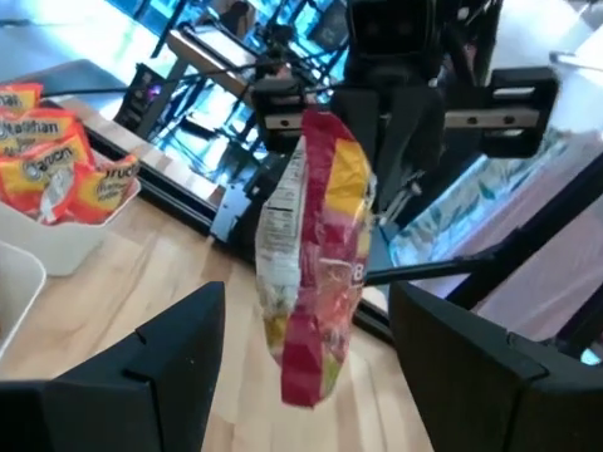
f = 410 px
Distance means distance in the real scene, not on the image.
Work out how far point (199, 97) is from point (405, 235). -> Going straight from point (199, 97) to point (405, 235) covers 88.2in.
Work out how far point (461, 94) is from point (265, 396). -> Going straight from point (461, 94) to point (265, 396) covers 14.9in.
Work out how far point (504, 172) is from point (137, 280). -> Going straight from point (504, 172) to point (137, 280) covers 151.7in.
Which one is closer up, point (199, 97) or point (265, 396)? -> Out of point (199, 97) and point (265, 396), closest to the camera is point (265, 396).
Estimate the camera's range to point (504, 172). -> Point (504, 172) is at a depth of 147.1in.
